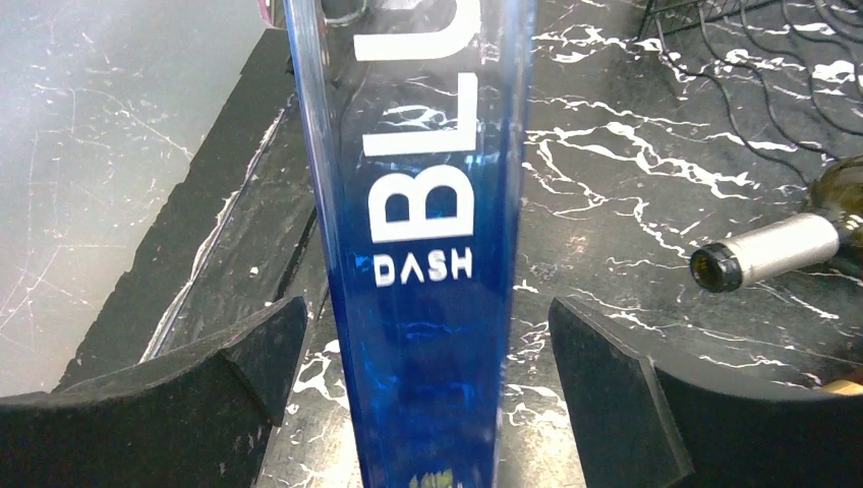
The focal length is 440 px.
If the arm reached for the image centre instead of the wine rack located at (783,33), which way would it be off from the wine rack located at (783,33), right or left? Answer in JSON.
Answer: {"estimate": "left"}
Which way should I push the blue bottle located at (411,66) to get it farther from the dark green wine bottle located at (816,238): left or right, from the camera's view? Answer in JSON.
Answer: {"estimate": "left"}
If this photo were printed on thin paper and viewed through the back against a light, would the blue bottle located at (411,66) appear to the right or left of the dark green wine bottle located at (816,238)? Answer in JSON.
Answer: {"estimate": "right"}
